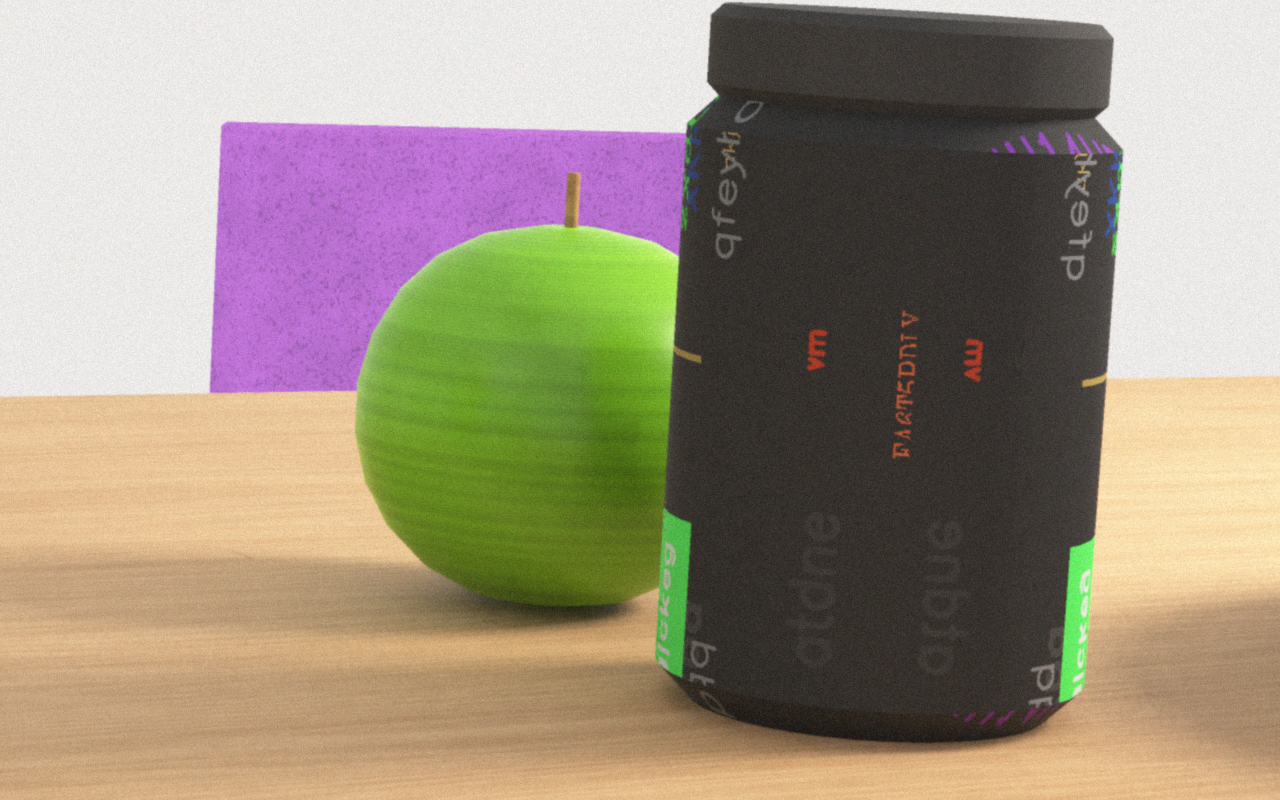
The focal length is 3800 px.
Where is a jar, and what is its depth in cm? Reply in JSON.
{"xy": [889, 372], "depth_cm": 59.3}
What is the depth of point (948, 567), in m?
0.598
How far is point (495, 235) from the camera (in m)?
0.701
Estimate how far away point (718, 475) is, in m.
0.608
